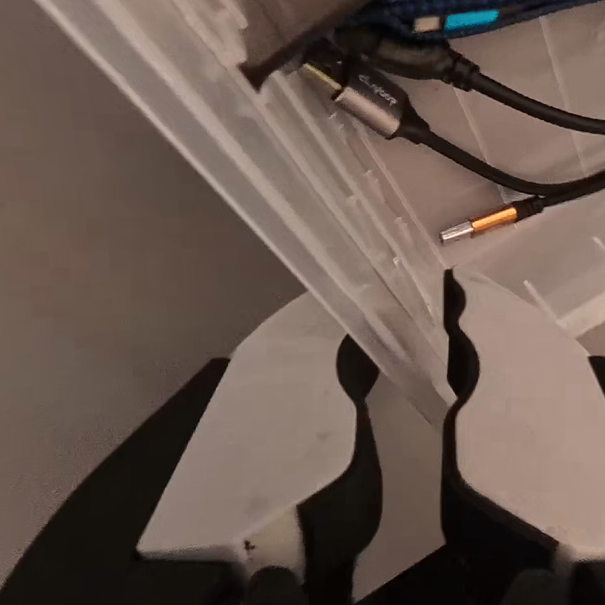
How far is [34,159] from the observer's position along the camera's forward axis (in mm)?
165

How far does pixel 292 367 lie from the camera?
3.72 inches

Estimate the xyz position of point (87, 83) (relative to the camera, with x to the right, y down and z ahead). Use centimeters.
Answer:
(-5.4, -5.8, 15.4)

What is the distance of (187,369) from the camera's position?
22.4 cm

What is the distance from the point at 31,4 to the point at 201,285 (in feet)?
0.301

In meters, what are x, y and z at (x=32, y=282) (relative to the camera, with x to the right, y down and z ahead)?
(-0.082, -0.006, 0.189)

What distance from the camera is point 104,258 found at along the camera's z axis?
0.187m

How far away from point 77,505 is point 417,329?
0.075m

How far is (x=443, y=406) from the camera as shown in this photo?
119 millimetres

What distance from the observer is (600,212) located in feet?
0.628

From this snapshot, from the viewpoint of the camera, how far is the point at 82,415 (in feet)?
0.754

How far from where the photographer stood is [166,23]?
72 millimetres

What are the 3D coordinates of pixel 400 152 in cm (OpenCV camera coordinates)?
(3.5, -5.1, 17.2)

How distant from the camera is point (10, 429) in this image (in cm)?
22.9
